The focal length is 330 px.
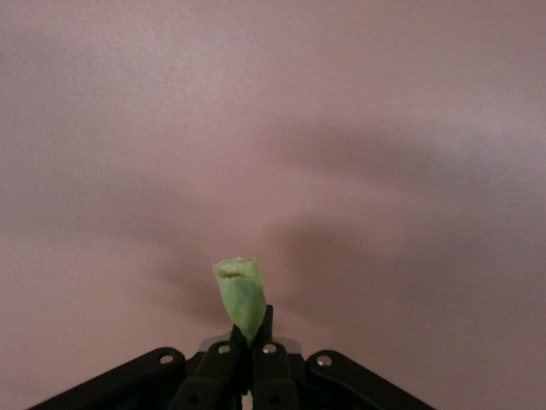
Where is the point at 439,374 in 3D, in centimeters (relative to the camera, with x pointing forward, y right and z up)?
(28.0, 14.0, -14.2)

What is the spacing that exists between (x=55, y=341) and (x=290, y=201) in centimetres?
24.4

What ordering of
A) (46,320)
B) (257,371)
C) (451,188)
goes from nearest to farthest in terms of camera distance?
(257,371)
(451,188)
(46,320)

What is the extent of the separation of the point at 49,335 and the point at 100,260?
9.3 cm

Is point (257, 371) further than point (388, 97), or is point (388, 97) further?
point (388, 97)

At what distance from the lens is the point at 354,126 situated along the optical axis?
0.227 meters

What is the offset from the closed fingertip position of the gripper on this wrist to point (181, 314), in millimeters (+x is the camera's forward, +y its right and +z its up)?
(111, -69, -26)

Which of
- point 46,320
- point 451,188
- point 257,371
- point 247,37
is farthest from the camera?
point 46,320

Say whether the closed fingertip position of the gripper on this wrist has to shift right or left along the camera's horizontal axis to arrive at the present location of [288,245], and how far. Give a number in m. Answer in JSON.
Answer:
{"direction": "right", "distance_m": 0.020}

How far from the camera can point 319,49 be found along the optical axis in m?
0.215

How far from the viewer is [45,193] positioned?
252 mm

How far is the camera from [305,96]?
223mm

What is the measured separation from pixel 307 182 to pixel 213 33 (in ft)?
0.385

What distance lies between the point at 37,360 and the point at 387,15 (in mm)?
396

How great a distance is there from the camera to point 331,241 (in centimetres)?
25.1

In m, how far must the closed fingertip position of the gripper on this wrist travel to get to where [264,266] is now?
0.096

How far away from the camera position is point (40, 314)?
0.926ft

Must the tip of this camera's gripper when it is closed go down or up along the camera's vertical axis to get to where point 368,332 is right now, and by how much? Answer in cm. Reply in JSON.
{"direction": "down", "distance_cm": 4.0}

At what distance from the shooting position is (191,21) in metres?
0.214

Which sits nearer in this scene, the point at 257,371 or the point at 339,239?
the point at 257,371

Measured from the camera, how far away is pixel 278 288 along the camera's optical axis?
0.865 feet

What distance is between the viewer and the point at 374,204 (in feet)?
0.793

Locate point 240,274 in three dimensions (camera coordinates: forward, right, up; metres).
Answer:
(0.147, -0.016, -0.029)

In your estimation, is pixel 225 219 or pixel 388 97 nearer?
pixel 388 97

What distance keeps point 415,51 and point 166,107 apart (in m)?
0.170

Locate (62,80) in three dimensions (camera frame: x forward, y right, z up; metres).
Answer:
(0.228, -0.148, 0.089)
